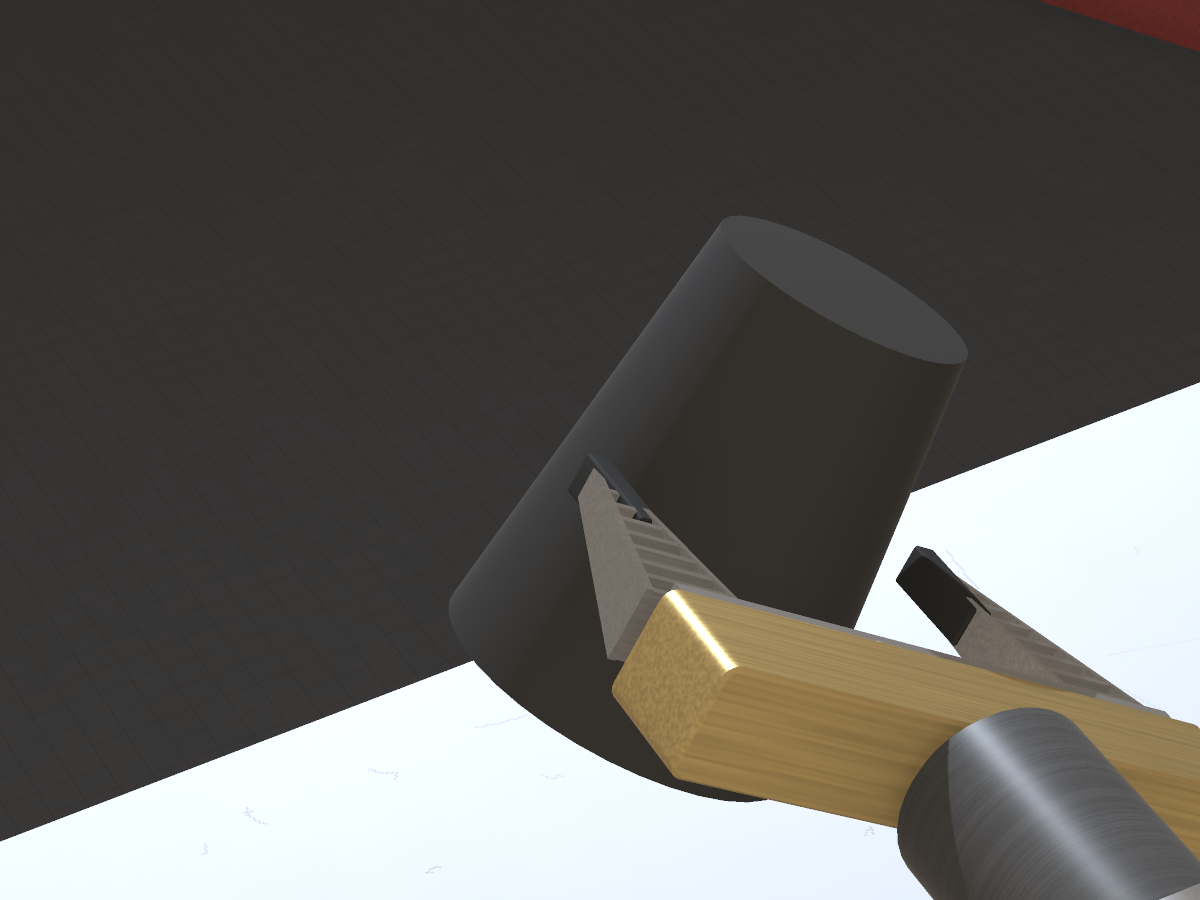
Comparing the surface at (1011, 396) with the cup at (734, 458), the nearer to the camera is the cup at (734, 458).
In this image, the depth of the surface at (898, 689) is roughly 720 mm.
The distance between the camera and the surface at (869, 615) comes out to 1227 mm.
